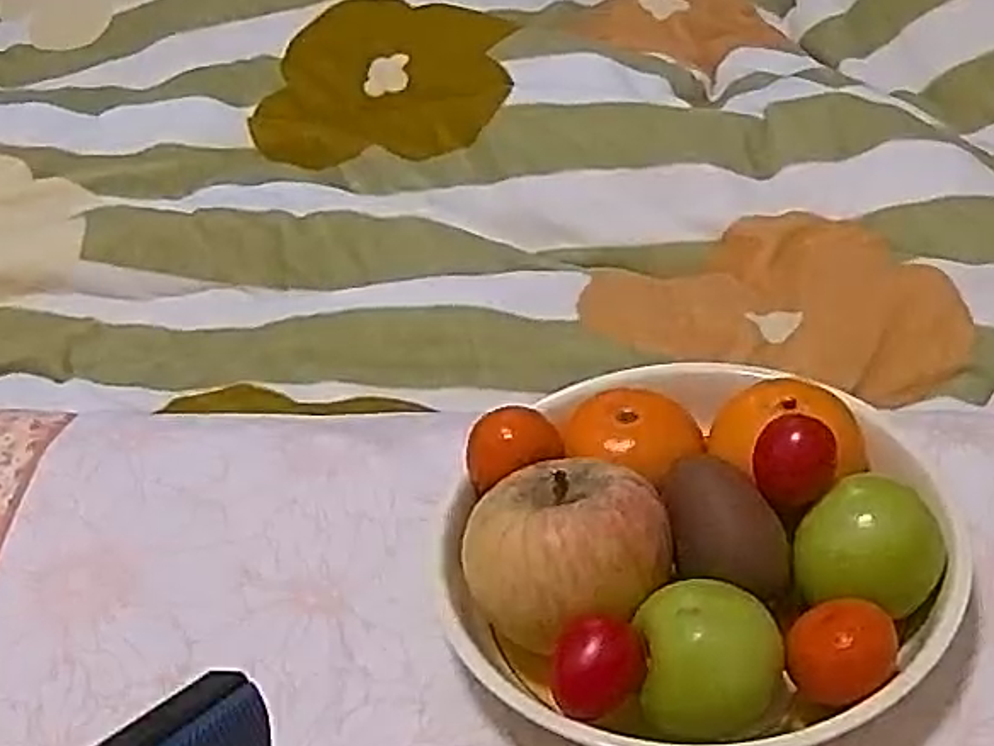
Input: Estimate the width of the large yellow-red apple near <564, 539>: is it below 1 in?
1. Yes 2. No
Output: 2. No
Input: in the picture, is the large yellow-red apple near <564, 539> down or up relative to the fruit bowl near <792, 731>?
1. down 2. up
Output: 2. up
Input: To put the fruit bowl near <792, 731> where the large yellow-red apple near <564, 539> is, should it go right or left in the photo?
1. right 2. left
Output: 2. left
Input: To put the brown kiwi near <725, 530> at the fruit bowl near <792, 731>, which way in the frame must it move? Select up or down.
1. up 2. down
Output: 2. down
